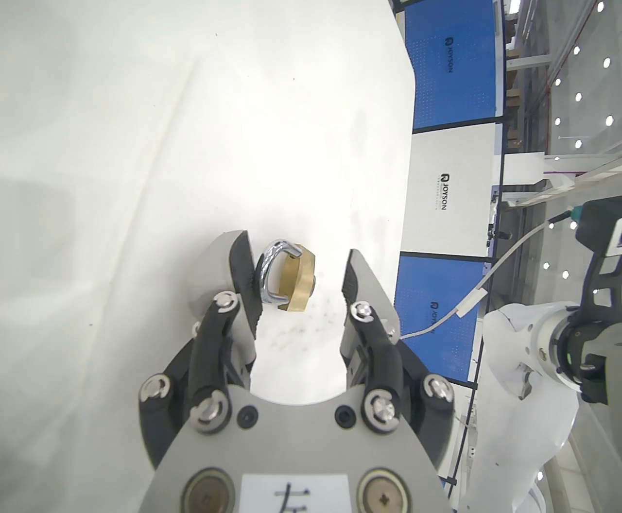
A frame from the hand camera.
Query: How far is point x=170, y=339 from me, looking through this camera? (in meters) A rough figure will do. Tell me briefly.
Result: Maybe 0.10 m.
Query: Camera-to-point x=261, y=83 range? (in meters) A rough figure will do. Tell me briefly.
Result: 0.13 m.
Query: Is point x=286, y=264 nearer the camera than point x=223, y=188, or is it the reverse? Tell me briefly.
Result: Point x=223, y=188, by the look of it.
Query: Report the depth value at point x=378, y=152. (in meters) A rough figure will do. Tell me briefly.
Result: I'd estimate 0.33 m.
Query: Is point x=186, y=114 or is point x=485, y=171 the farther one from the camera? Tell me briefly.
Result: Point x=485, y=171 sits farther back.
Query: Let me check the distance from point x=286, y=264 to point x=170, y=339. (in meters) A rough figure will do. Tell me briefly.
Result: About 0.07 m, straight-line.
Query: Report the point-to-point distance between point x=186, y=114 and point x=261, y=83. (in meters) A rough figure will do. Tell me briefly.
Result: Just about 0.06 m.
